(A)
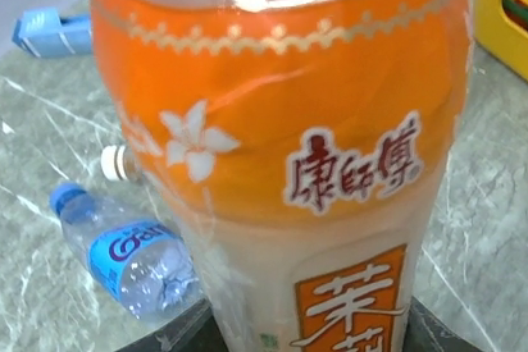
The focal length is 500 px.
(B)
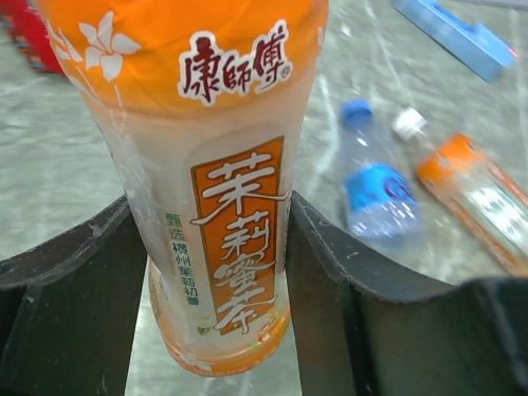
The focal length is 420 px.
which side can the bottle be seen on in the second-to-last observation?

Left.

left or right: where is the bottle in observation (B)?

Right.

